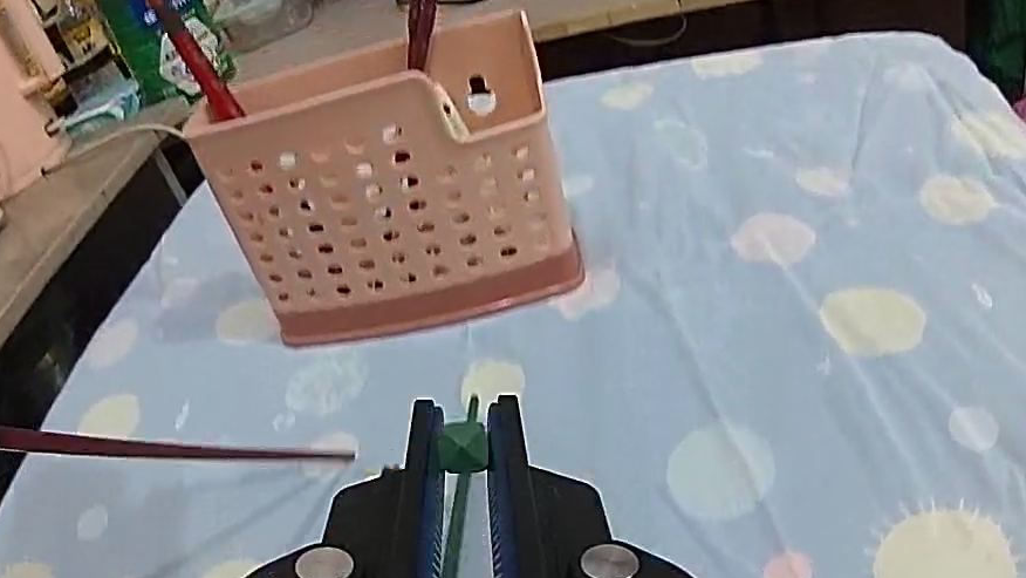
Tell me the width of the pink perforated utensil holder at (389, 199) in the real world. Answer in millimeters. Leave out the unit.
177

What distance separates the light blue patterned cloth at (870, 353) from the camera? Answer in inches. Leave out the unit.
12

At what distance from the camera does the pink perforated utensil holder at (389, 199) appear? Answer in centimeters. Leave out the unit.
37

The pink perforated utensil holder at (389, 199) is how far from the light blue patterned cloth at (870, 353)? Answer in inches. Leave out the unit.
10

